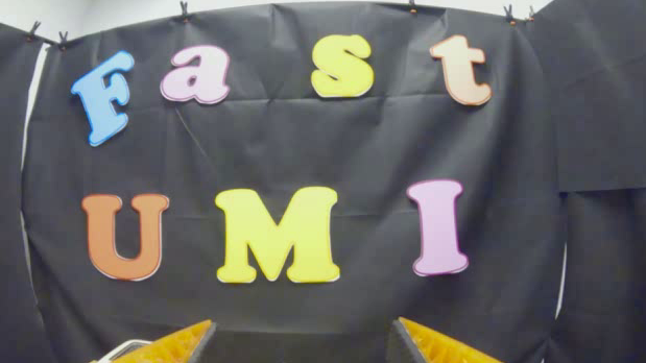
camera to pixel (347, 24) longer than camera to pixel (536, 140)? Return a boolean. true
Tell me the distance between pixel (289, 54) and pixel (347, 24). My estimate is 26.6cm.
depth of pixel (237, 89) Roughly 105.0cm.
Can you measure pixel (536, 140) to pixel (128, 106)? roughly 141.3cm
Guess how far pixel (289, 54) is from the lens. Roughly 108.3cm from the viewpoint.
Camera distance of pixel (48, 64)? Depth: 103.7cm.
